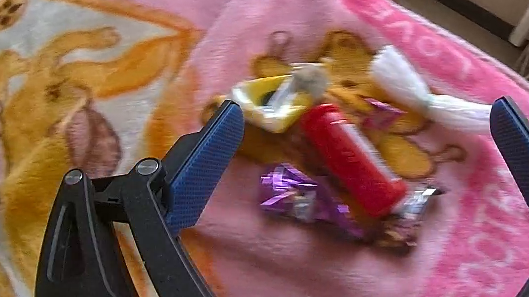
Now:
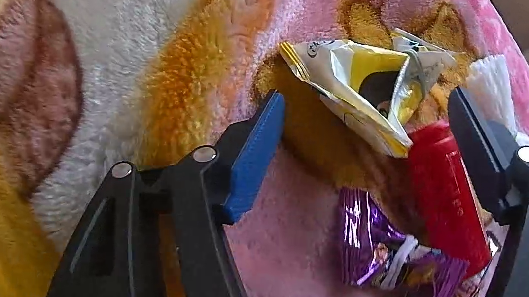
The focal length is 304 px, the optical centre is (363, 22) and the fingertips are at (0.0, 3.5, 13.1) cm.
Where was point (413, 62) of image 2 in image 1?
[294, 78]
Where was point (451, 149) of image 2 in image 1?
[333, 120]
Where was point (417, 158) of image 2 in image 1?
[312, 134]
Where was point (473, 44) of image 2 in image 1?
[374, 49]
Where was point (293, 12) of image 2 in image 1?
[218, 78]
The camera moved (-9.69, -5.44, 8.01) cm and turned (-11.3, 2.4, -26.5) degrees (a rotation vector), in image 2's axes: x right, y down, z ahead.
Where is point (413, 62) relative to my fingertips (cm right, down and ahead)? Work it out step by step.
Match in image 1: (294, 78)
Lens distortion: small
Without the rotation = (294, 78) rotated by (11.3, -2.4, 26.5) degrees = (277, -20)
Disparity in x = 277 − 413 = -136 px
Pixels from centre = 277 − 363 = -86 px
Depth = (focal length × move right − pixels from centre × move ahead) / disparity = (304 × (-9.69) − (-86) × 8.01) / (-136) = (-2945.76 − (-688.86)) / (-136) = -2256.9 / (-136) = 16.6 cm
Right of the camera = (x − centre x) × depth / focal length = (413 − 363) × 16.6 / 304 = 2.7 cm
Down from the camera = (y − centre y) × depth / focal length = (62 − 22) × 16.6 / 304 = 2.2 cm
From the fingertips = (right, down, depth) − fingertips = (2.7, 2.2, 16.6) − (0.0, 3.5, 13.1) = (2.7, -1.3, 3.5) cm
Between the fingers? no
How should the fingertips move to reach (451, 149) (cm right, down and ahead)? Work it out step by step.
Match in image 1: (333, 120)
Lens distortion: too large to triangulate
Depth ≈ 14.0 cm
Right of the camera ≈ 4.5 cm
Down from the camera ≈ 6.5 cm
From the fingertips = (right, down, depth) − fingertips = (4.5, 6.5, 14.0) − (0.0, 3.5, 13.1) = (4.5, 3.0, 0.9) cm
Between the fingers? no
